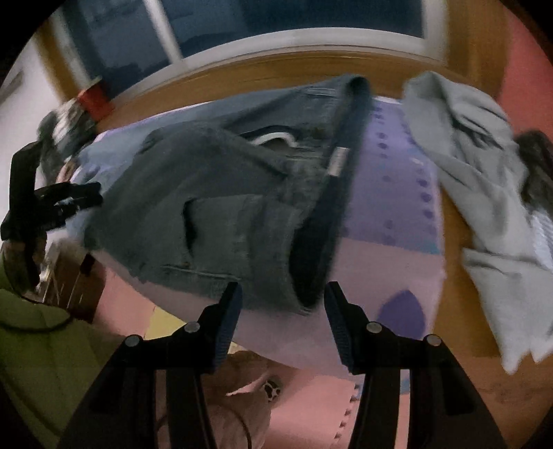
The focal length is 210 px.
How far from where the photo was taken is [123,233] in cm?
20.8

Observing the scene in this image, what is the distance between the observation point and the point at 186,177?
221 mm

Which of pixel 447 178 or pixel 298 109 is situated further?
pixel 298 109

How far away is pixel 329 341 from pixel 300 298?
3.9cm

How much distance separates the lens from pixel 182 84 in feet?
1.246

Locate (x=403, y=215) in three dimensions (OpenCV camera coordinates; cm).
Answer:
(11.4, -1.5, 16.9)

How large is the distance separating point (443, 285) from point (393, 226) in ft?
0.228

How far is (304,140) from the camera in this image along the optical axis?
0.221 metres

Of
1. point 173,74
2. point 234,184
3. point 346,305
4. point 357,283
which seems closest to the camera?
point 346,305

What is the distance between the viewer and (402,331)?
0.122m

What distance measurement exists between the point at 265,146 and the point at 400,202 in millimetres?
157

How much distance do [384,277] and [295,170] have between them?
12.5 centimetres

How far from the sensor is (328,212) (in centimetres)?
17.5

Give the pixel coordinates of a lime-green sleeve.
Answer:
(38, 349)

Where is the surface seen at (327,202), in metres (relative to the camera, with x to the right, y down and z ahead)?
(0.042, -0.025, 0.179)

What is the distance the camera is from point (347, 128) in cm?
22.4

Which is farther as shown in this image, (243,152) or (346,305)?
(243,152)

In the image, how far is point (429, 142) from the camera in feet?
0.624
